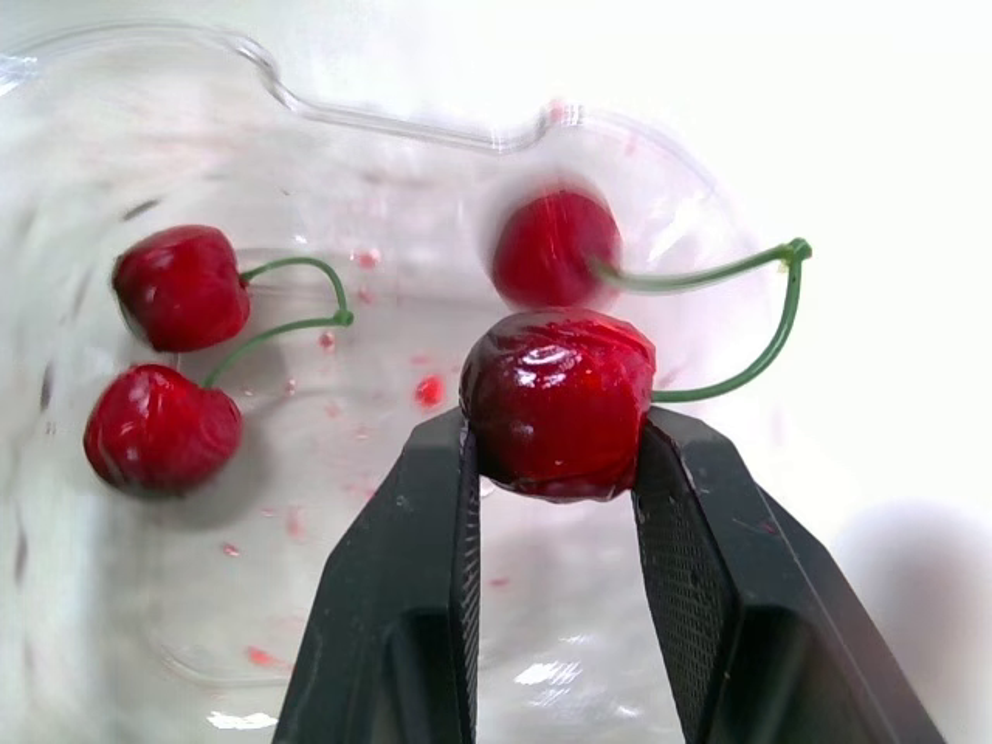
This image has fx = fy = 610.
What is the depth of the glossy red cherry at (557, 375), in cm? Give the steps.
True size ≈ 2.8 cm
Edge pixels: (542, 497), (566, 309)
Size in the image = √((566 - 542)² + (497 - 309)²) = 190 px
Depth = focal length · true size / size in the image = 610 · 2.8 / 190 = 9.0 cm
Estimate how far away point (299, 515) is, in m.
0.17
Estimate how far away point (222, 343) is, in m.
0.17
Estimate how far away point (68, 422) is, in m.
0.15
